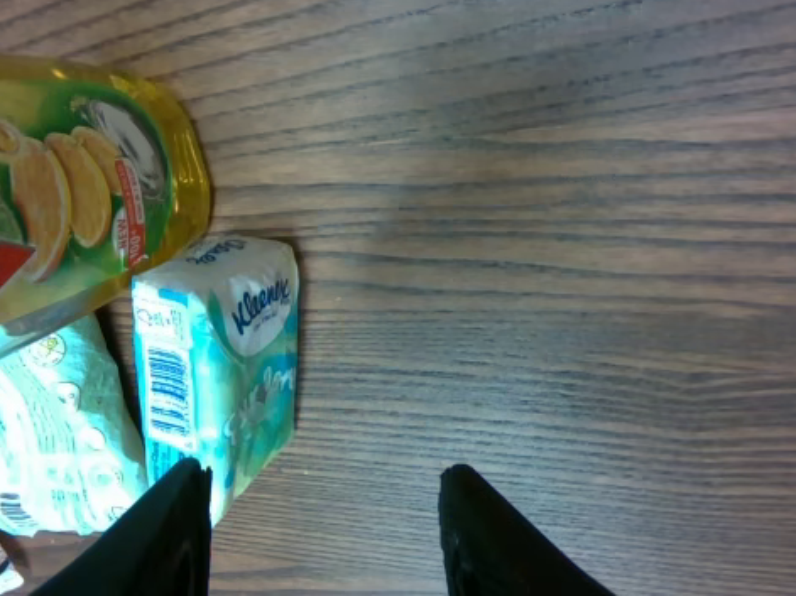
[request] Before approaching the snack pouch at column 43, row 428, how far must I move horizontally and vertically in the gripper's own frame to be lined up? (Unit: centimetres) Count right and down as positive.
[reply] [-11.2, 6.2]
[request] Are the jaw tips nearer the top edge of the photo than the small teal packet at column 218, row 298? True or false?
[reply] false
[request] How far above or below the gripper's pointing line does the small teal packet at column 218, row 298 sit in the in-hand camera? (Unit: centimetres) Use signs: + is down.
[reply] -1.2
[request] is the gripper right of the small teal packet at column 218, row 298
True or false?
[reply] true
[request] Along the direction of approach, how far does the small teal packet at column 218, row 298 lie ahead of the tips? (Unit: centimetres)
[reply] 5.1
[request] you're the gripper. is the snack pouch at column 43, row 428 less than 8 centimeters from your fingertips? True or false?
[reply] false
